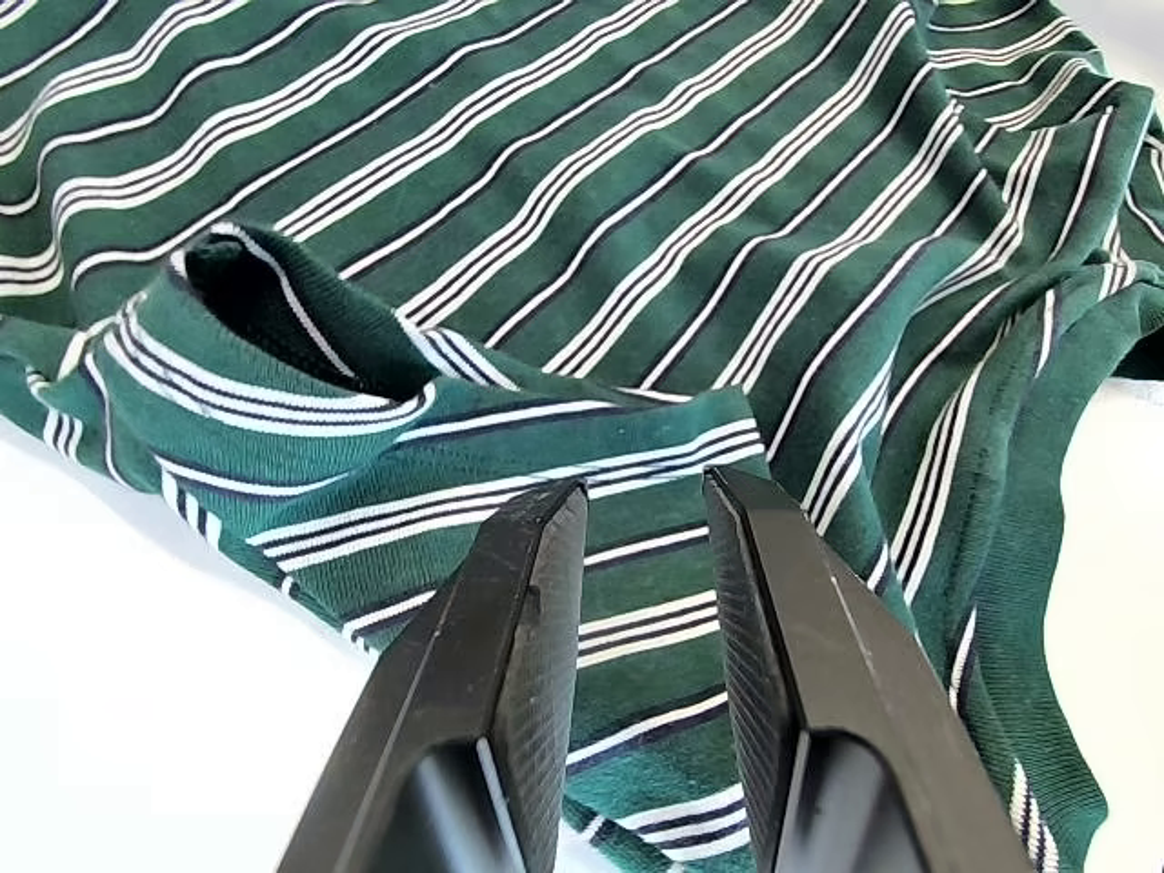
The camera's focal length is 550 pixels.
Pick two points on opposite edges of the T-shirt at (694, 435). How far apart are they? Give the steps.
Actual span ≈ 31.5 cm
Edge pixels: (39, 435), (1070, 435)
Span in pixels = 1070 − 39 = 1031 px
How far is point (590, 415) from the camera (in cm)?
15.4
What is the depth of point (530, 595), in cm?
6.6
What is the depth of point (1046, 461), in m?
0.182
